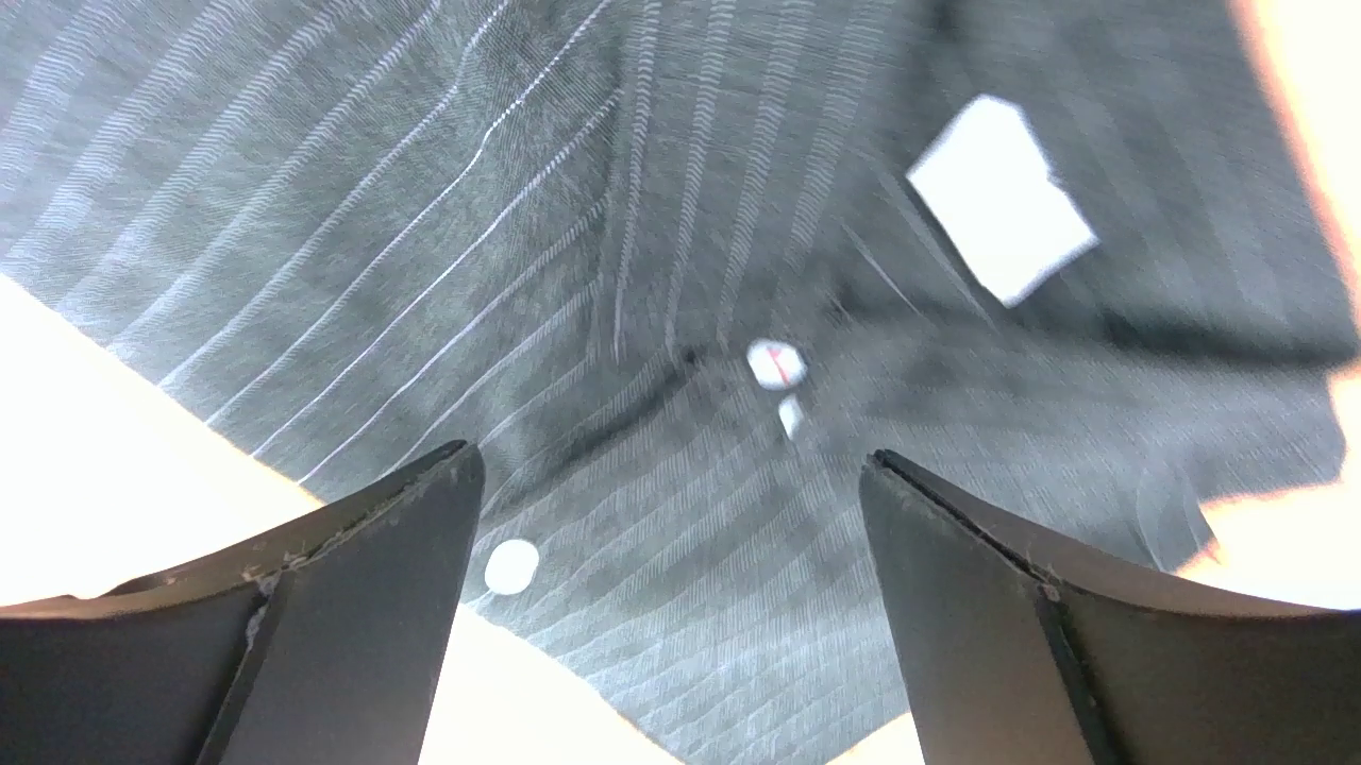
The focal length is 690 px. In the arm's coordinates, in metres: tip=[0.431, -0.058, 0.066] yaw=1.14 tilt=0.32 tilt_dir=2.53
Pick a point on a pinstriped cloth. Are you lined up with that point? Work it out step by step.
Pinstriped cloth: pixel (418, 221)
Where the gripper would land: (661, 355)
Offset right in the picture ≈ -0.058 m
Offset up in the picture ≈ 0.039 m
Picture right, in the arm's axes = (cos(yaw), sin(yaw)) = (cos(1.14), sin(1.14)) = (0.418, 0.909)
Picture up, in the arm's axes = (-sin(yaw), cos(yaw)) = (-0.909, 0.418)
Move = offset right × picture right + offset up × picture up = -0.058 × (0.418, 0.909) + 0.039 × (-0.909, 0.418) = (-0.060, -0.036) m
New position = tip + move = (0.431, -0.058) + (-0.060, -0.036) = (0.371, -0.094) m
Length of the move = √((-0.060)² + (-0.036)²) = 0.070 m
Lined up (within 0.02 m)? 0.070 ≥ 0.02, so no
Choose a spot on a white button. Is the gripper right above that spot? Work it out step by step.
White button: pixel (513, 561)
Where the gripper would land: (661, 355)
Offset right in the picture ≈ -0.052 m
Offset up in the picture ≈ -0.082 m
Picture right, in the arm's axes = (cos(yaw), sin(yaw)) = (cos(1.14), sin(1.14)) = (0.418, 0.909)
Picture up, in the arm's axes = (-sin(yaw), cos(yaw)) = (-0.909, 0.418)
Move = offset right × picture right + offset up × picture up = -0.052 × (0.418, 0.909) + (-0.082) × (-0.909, 0.418) = (0.053, -0.082) m
New position = tip + move = (0.431, -0.058) + (0.053, -0.082) = (0.484, -0.140) m
Length of the move = √(0.053² + (-0.082)²) = 0.098 m
Lined up (within 0.02 m)? 0.098 ≥ 0.02, so no
